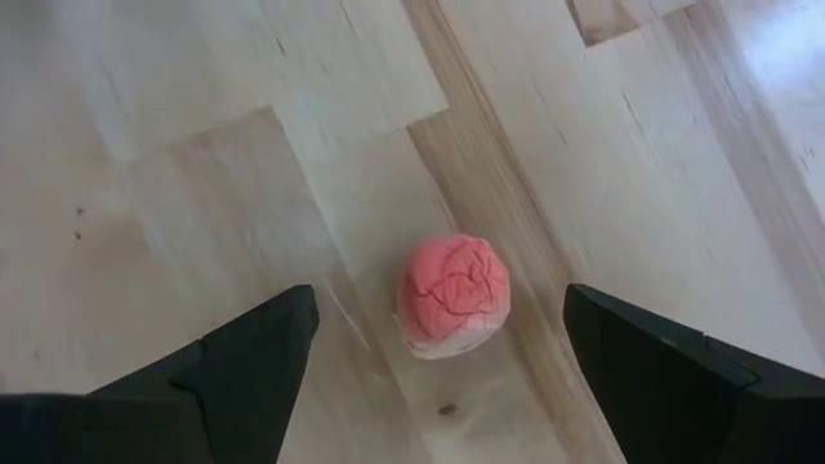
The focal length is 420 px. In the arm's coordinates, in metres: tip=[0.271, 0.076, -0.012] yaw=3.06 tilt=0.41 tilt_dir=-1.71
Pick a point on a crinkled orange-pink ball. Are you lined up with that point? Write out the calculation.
Crinkled orange-pink ball: at (454, 295)
Where the gripper would land: (452, 303)
Gap right in the image ≈ -0.001 m
Gap up in the image ≈ 0.004 m
Image right, in the arm's axes = (cos(yaw), sin(yaw)) = (cos(3.06), sin(3.06)) = (-0.997, 0.082)
Image up, in the arm's axes = (-sin(yaw), cos(yaw)) = (-0.082, -0.997)
Move = gap right × image right + gap up × image up = -0.001 × (-0.997, 0.082) + 0.004 × (-0.082, -0.997) = (0.001, -0.004) m
Goal = tip + move = (0.271, 0.076) + (0.001, -0.004) = (0.272, 0.072) m
Length of the move = √(0.001² + (-0.004)²) = 0.004 m
Lined up (within 0.02 m)? 0.004 < 0.02, so yes
